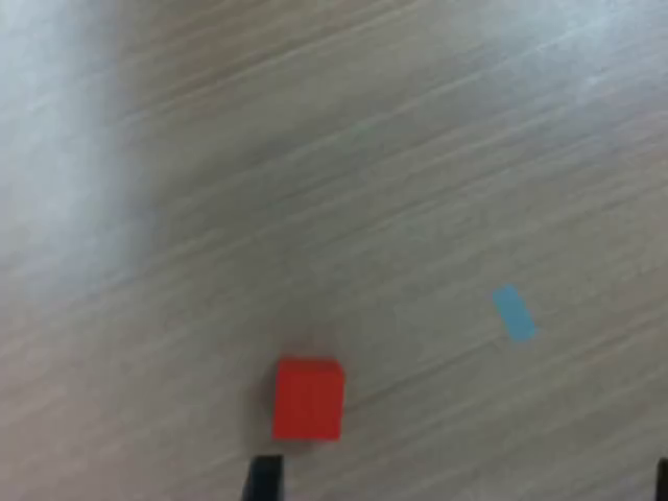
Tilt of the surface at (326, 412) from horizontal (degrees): 5
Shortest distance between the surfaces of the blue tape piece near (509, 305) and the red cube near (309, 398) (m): 0.071
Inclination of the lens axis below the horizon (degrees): 86
